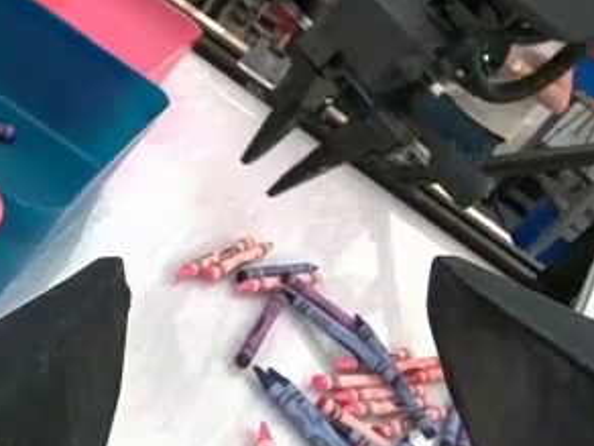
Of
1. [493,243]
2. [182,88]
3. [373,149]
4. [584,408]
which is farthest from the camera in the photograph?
[493,243]

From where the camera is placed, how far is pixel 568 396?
0.247 feet

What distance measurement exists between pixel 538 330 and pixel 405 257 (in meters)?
0.60

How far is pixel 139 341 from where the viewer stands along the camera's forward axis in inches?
13.22

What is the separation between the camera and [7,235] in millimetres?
256

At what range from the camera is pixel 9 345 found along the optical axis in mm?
72

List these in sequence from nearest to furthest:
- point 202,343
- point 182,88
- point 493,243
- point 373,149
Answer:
point 202,343
point 373,149
point 182,88
point 493,243

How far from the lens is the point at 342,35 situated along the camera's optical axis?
0.36 m

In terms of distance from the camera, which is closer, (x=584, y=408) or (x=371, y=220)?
(x=584, y=408)

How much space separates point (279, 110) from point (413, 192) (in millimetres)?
434

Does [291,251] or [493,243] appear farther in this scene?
[493,243]

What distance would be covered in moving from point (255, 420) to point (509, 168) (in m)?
0.53

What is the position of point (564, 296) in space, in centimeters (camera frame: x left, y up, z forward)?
(-31.0, -8.4, 82.5)

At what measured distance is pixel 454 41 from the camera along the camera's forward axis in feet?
1.19

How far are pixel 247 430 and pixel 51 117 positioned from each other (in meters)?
0.24

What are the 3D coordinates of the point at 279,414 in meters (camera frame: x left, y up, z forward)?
(0.011, -0.103, 0.366)

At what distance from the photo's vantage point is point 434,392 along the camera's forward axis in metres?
0.49

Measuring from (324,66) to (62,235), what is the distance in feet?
0.58

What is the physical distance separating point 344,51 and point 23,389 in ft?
1.05

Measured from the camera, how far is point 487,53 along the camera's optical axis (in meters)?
0.36

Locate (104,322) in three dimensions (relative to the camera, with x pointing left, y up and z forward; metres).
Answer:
(0.027, -0.014, 0.089)

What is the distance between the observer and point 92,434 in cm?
8.7

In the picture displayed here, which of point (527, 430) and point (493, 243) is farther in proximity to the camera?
point (493, 243)
